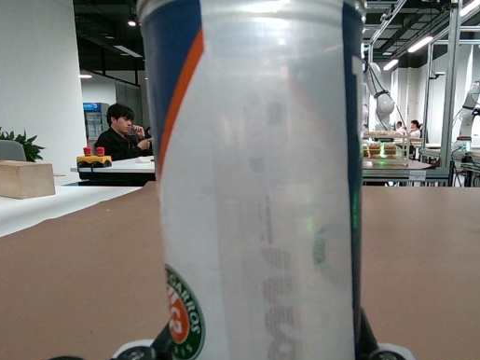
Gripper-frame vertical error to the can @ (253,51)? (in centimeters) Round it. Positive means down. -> -10
